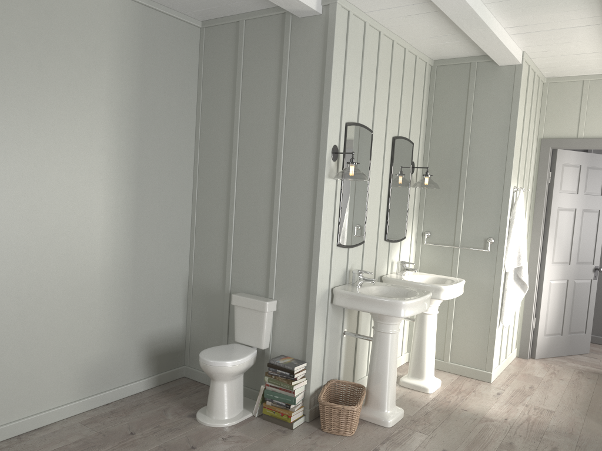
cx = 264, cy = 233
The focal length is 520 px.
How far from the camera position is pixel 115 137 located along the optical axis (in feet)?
11.3

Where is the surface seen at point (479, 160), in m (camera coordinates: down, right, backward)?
(-0.63, 1.85, -4.47)

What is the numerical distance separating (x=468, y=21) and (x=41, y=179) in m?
2.82

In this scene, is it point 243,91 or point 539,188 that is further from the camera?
point 539,188

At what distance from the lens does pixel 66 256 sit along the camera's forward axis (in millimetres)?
3232

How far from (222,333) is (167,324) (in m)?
0.43

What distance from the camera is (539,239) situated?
16.7 ft

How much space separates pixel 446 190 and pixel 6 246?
3.55m

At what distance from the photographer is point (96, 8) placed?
3.23 metres

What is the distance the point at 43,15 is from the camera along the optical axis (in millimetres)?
2964

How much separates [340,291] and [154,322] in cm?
141

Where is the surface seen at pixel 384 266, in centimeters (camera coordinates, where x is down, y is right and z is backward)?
(27, 99, -428)

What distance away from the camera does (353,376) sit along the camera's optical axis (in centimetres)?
400

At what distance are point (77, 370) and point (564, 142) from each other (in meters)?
4.71

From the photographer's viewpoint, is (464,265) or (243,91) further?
(464,265)

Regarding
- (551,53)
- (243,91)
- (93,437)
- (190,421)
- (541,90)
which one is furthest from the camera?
(541,90)

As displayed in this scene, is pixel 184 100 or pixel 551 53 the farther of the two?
pixel 551 53

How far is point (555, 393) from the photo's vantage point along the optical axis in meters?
4.30

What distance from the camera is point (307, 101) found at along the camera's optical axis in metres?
3.42

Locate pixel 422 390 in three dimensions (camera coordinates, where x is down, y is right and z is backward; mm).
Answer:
(1257, 1263, -4150)

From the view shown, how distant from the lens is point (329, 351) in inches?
144

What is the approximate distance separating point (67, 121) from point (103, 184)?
0.46 metres

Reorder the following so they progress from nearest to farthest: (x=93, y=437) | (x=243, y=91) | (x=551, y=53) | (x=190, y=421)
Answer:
(x=93, y=437) → (x=190, y=421) → (x=243, y=91) → (x=551, y=53)
